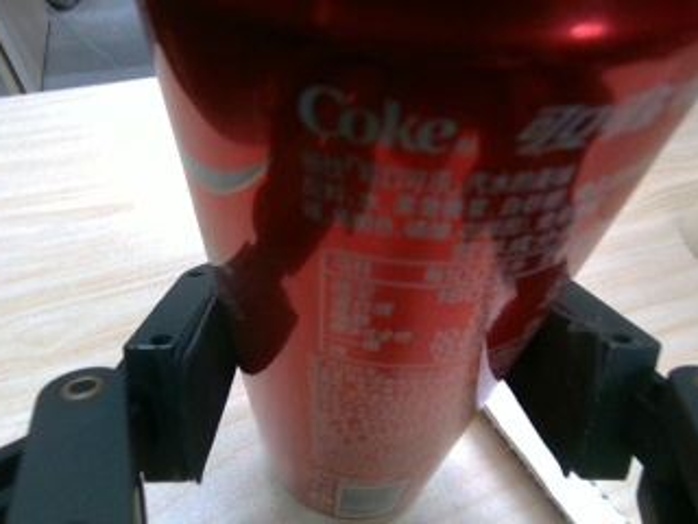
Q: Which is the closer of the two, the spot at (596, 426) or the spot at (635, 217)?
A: the spot at (596, 426)
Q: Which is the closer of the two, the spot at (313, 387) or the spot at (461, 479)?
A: the spot at (313, 387)
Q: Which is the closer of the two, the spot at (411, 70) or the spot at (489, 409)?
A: the spot at (411, 70)
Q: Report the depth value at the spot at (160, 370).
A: 67 mm
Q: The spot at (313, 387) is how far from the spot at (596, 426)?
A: 44 mm
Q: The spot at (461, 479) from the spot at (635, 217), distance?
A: 160 mm
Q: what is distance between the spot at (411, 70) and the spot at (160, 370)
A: 54 mm
